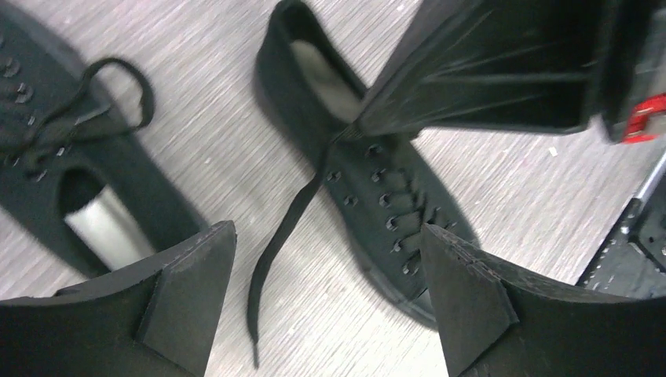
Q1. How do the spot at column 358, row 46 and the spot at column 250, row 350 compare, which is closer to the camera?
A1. The spot at column 250, row 350

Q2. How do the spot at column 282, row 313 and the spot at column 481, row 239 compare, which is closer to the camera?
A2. The spot at column 282, row 313

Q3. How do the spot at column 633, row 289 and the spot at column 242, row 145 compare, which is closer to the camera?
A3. The spot at column 242, row 145

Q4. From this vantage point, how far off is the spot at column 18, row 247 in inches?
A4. 8.3 in

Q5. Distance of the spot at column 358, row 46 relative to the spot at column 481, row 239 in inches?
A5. 7.7 in

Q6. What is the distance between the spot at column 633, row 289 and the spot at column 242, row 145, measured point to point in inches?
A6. 15.2 in

